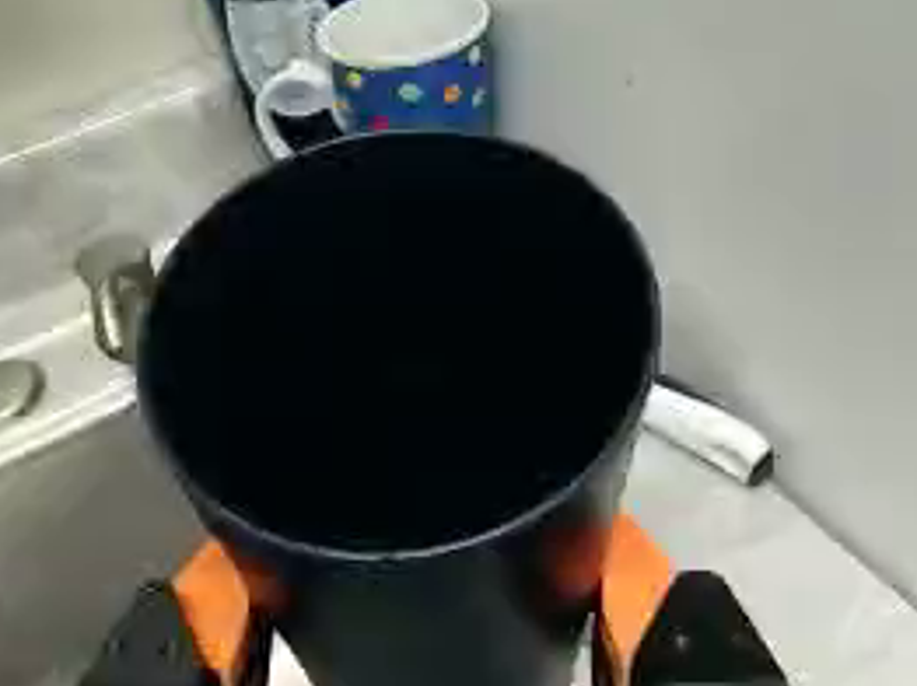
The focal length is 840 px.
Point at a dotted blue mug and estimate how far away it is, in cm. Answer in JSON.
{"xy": [400, 61], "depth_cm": 40.0}
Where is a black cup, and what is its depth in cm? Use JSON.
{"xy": [400, 351], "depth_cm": 18.3}
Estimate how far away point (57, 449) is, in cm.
46.5
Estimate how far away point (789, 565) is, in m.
0.359
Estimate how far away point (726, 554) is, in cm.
36.6
